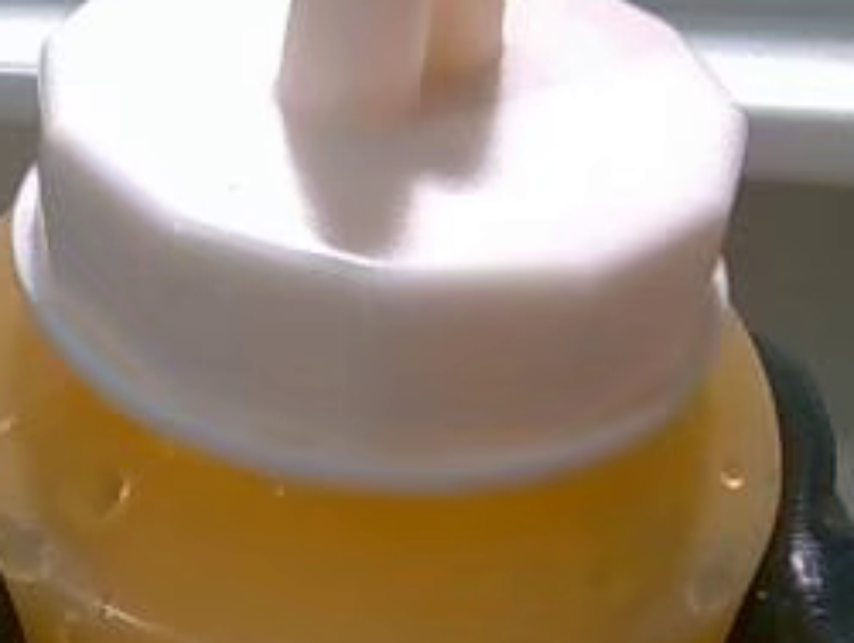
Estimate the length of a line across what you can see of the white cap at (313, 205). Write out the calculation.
Actual size ≈ 3.0 cm
Opposite edges: (39, 169), (716, 260)
Size in pixels = √((716 − 39)² + (260 − 169)²) = 683 px
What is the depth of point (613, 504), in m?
0.06
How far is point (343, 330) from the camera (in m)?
0.06
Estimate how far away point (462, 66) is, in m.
0.06
